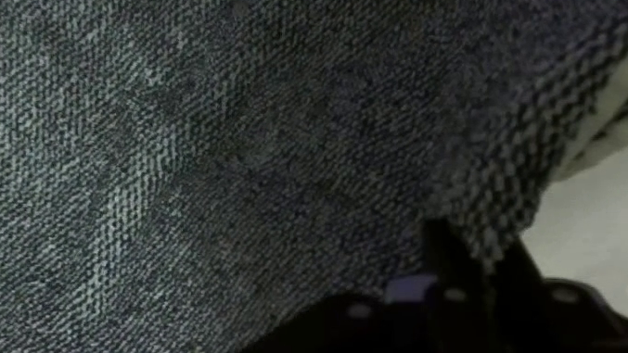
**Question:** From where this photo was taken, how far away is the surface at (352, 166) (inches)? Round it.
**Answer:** 11 in, roughly.

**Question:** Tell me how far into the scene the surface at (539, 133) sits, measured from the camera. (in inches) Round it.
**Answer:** Depth: 6 in.

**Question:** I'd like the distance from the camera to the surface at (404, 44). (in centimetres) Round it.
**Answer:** About 29 cm.

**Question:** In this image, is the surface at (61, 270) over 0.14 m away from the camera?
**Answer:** yep

